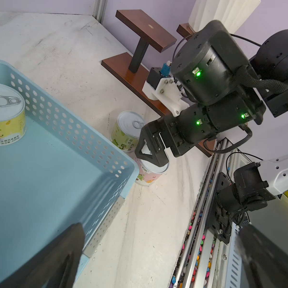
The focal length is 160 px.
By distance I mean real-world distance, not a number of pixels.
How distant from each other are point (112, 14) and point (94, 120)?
50.9 cm

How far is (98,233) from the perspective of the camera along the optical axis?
0.711 ft

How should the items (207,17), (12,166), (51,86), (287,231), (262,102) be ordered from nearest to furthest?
(262,102) → (12,166) → (207,17) → (51,86) → (287,231)

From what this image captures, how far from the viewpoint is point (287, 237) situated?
497mm

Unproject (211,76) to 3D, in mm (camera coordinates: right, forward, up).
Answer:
(76, 173, 71)

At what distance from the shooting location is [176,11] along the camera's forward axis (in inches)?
21.72

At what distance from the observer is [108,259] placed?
28.1 centimetres

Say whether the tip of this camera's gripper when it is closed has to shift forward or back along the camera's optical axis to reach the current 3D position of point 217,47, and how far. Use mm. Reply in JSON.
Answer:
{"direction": "forward", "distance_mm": 66}

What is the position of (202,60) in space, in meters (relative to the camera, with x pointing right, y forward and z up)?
(0.063, 0.164, 0.082)

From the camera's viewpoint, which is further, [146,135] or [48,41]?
[48,41]

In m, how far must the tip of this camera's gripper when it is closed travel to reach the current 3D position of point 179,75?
0.153

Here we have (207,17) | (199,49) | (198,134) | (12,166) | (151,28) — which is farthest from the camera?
(151,28)

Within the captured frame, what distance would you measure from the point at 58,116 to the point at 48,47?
0.958 feet

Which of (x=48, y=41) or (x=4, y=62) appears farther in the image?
(x=48, y=41)

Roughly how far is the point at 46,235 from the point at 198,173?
0.381 meters

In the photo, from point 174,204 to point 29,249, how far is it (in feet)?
0.892

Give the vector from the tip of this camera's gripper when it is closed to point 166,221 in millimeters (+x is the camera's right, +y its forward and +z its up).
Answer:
(40, 263, -111)

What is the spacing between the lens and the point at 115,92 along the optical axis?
0.510 m

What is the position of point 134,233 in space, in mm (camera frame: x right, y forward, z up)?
(-17, 317, -161)

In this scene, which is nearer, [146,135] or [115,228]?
[146,135]

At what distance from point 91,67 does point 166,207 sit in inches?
17.42

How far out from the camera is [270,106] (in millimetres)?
172

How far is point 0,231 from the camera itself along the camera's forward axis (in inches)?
9.81

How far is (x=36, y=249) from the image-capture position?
0.253 metres

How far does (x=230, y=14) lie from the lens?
33.1cm

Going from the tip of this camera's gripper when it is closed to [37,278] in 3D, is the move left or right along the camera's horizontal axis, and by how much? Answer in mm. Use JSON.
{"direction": "left", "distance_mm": 51}

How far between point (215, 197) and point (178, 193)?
0.119 m
